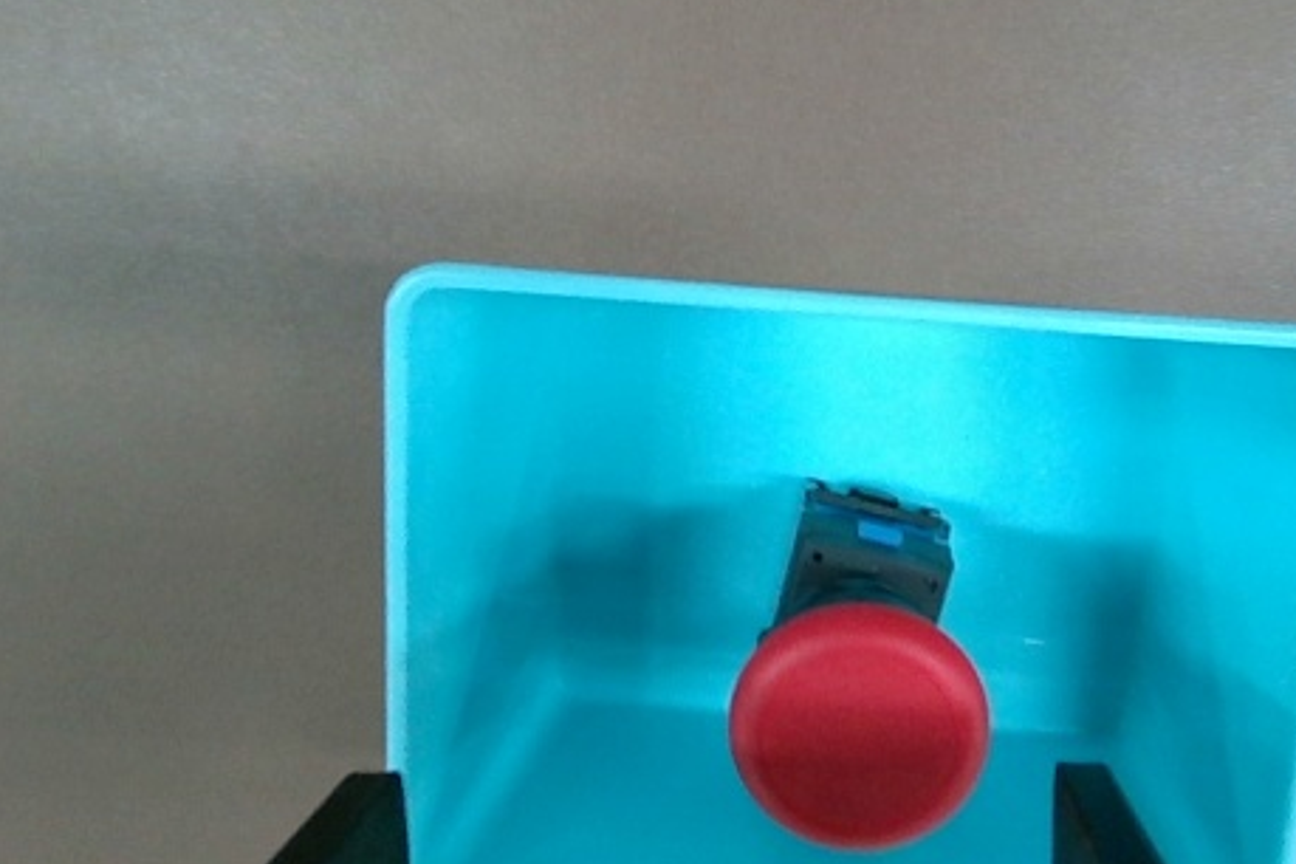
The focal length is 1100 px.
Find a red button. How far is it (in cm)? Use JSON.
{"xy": [862, 718], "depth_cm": 15.8}
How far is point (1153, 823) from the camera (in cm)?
21.4
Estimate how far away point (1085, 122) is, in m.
0.220
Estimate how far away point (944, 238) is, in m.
0.224
